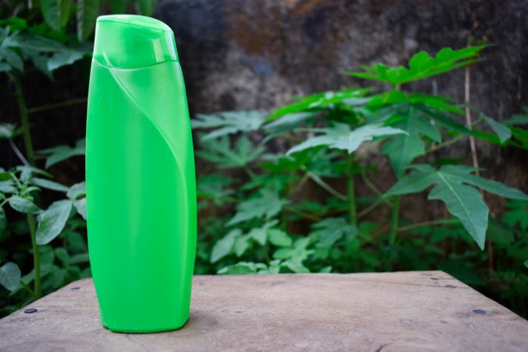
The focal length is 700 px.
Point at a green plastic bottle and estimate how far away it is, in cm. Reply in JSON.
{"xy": [140, 177], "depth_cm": 46.8}
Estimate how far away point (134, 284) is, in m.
0.472
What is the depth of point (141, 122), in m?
0.466
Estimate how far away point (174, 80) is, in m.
0.474
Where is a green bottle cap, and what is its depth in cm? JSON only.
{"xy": [133, 41], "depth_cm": 46.3}
